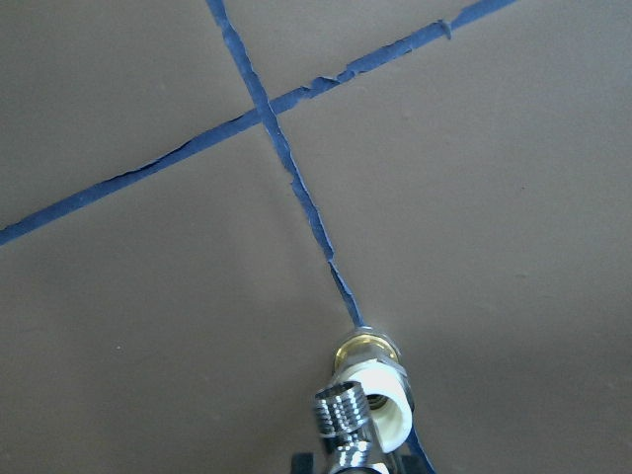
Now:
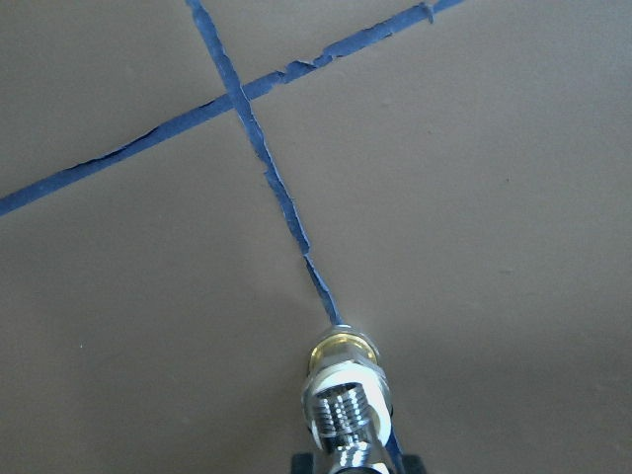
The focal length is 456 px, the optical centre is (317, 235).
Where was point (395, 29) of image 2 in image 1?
[414, 45]
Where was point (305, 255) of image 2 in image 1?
[329, 260]
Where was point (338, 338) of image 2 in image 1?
[361, 339]
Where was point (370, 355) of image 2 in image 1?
[392, 355]
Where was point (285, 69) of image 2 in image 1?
[310, 85]
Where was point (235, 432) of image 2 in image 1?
[264, 428]
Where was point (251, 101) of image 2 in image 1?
[278, 115]
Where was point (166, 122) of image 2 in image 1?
[198, 136]
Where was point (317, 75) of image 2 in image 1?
[340, 90]
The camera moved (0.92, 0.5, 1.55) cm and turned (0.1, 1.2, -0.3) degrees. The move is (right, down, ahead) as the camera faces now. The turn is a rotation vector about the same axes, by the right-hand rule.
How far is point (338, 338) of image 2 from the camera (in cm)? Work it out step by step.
Match in image 1: (361, 339)
Lens distortion: small
Without the rotation = (361, 339) rotated by (-0.1, -1.2, 0.3) degrees = (351, 340)
Disparity in x = 351 - 338 = 13 px
Pixels from centre = 351 - 317 = 34 px
Depth = (focal length * move right - pixels from centre * move ahead) / disparity = (456 * 0.92 - 34 * 1.55) / 13 = (419.52 - 52.7) / 13 = 366.82 / 13 = 28.2 cm
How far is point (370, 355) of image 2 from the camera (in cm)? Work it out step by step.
Match in image 1: (392, 355)
Lens distortion: small
Without the rotation = (392, 355) rotated by (-0.1, -1.2, 0.3) degrees = (382, 356)
Disparity in x = 382 - 370 = 12 px
Pixels from centre = 382 - 317 = 65 px
Depth = (focal length * move right - pixels from centre * move ahead) / disparity = (456 * 0.92 - 65 * 1.55) / 12 = (419.52 - 100.75) / 12 = 318.77 / 12 = 26.6 cm
